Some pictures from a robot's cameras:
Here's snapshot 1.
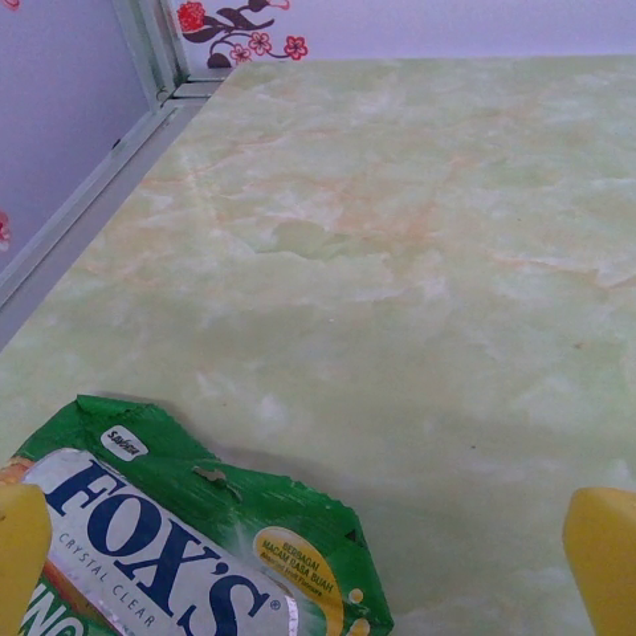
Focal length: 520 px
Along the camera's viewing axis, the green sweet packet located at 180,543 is 0.144 m out.
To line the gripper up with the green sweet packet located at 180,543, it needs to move 0.035 m left.
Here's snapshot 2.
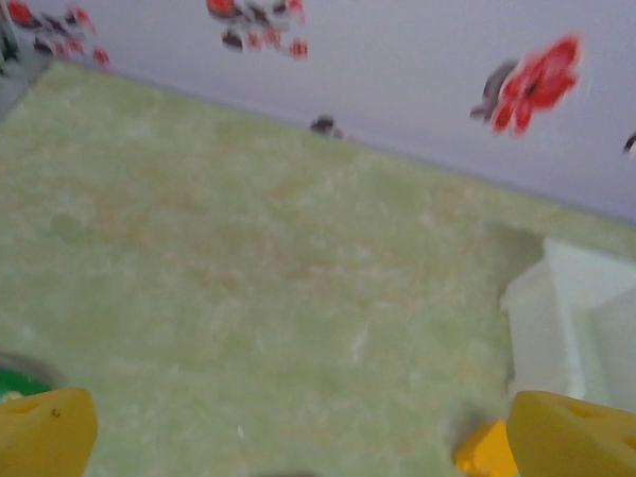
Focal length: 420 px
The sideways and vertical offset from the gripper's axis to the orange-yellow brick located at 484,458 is 0.137 m right and 0.211 m down.
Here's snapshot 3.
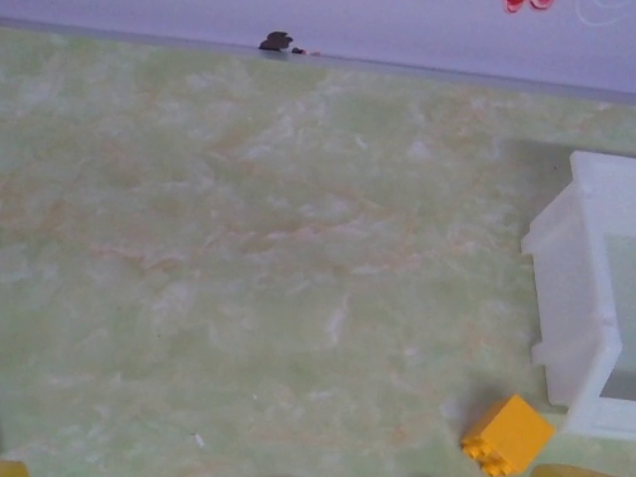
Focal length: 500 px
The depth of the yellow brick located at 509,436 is 0.302 m.
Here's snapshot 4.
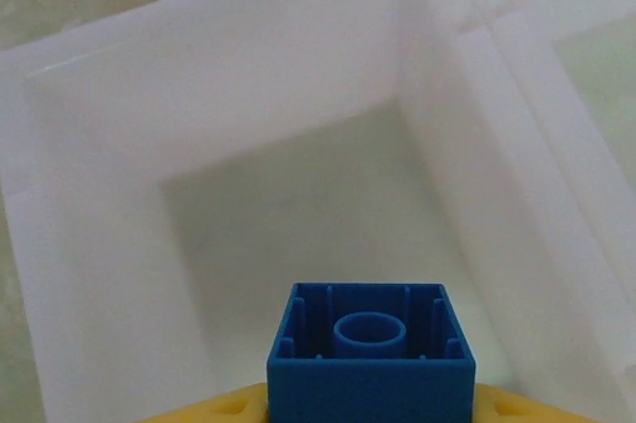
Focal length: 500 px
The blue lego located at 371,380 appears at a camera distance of 0.074 m.
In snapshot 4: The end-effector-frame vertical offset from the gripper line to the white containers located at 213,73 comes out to 0.041 m up.
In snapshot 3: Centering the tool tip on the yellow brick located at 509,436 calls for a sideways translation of 0.141 m right.
